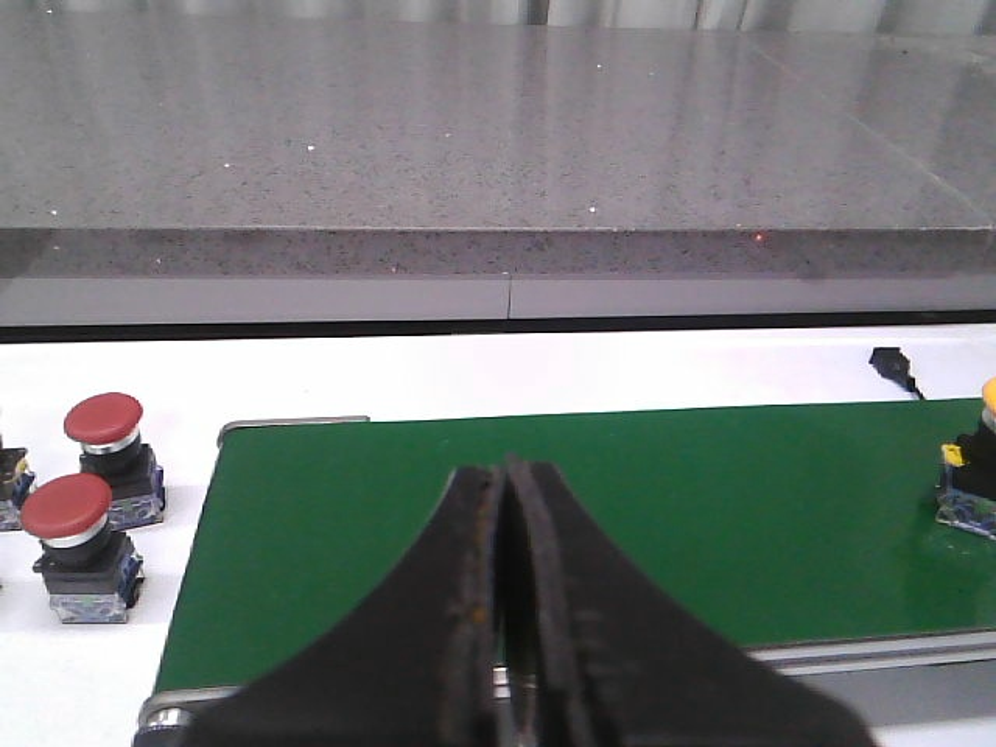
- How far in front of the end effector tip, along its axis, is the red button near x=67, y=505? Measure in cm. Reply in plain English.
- In the gripper's forward direction, the gap from the tips to the red button near x=67, y=505 measures 21.4 centimeters.
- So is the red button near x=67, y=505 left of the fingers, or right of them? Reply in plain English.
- From the hand's current position, the red button near x=67, y=505 is to the left.
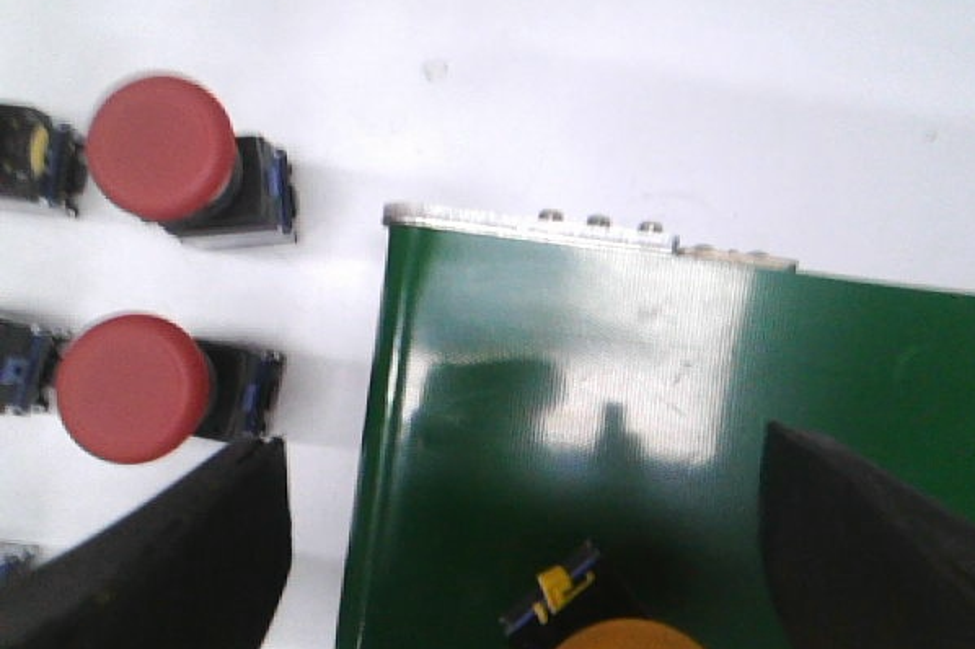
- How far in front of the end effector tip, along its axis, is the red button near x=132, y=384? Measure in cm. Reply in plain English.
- In the gripper's forward direction, the gap from the tips to the red button near x=132, y=384 measures 9.0 centimeters.
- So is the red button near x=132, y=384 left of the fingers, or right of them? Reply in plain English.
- From the hand's current position, the red button near x=132, y=384 is to the left.
